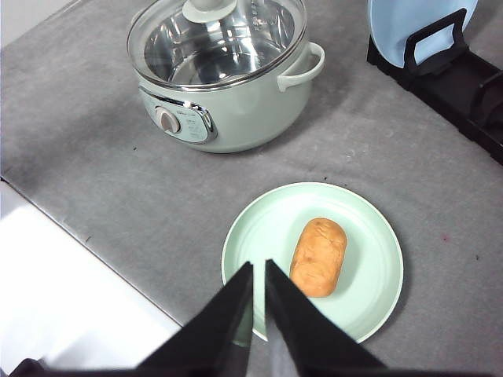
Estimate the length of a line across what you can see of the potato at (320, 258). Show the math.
Real span ≈ 5.0 cm
Edge pixels: (294, 251), (341, 264)
Span in the image = sqrt((341 - 294)^2 + (264 - 251)^2) = 49 px
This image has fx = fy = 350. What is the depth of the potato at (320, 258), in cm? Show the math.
Distance from the camera = focal length * real span / span in the image = 350 * 5.0 / 49 = 35.7 cm
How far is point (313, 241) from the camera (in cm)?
37.5
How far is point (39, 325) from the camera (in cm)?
42.5
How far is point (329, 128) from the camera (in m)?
0.525
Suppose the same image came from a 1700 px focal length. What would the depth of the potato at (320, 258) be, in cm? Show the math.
Distance from the camera = focal length * real span / span in the image = 1700 * 5.0 / 49 = 173.5 cm
